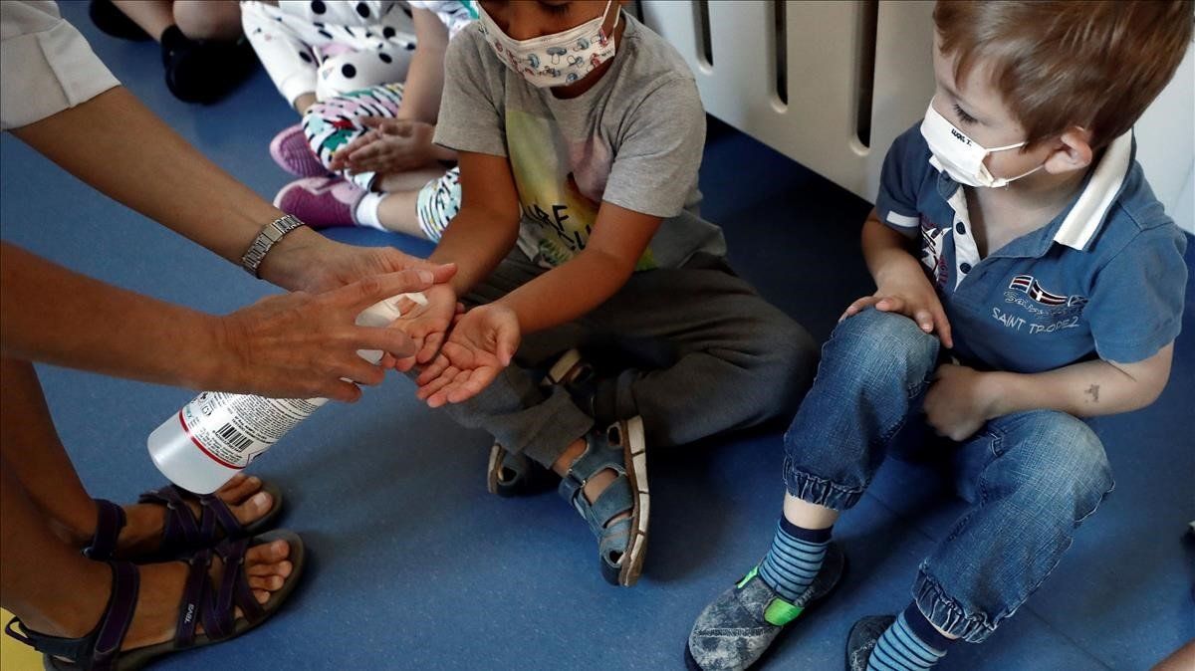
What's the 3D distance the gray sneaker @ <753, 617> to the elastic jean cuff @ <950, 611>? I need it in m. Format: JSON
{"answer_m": 0.203}

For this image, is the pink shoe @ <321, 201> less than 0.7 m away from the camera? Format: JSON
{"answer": false}

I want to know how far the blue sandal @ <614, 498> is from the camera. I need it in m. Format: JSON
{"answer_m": 1.236}

